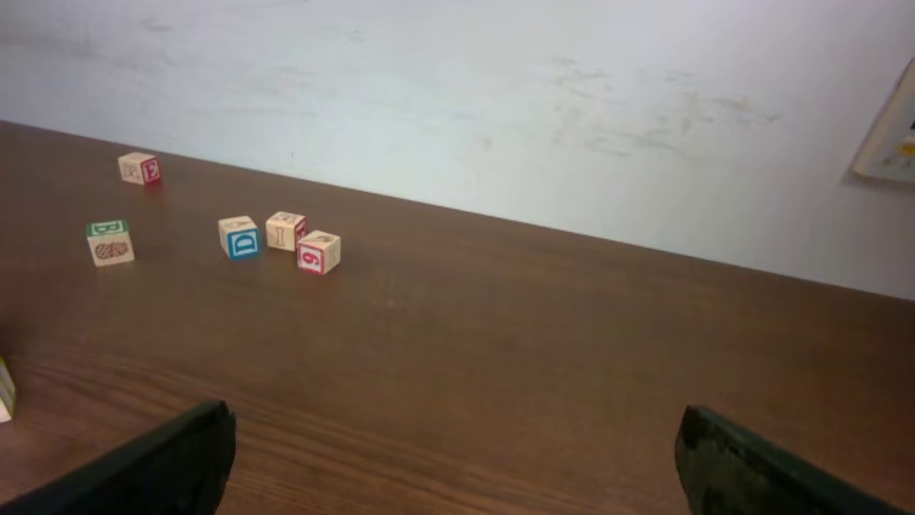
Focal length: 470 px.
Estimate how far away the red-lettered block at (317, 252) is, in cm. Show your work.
True size ≈ 4.3 cm
Edges: (296, 252), (340, 252)
Apparent size = 340 - 296 = 44 px
Distance = focal length × true size / apparent size = 470 × 4.3 / 44 = 45.9 cm
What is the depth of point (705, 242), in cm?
60.3
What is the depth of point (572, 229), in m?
0.630
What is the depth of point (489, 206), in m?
0.637
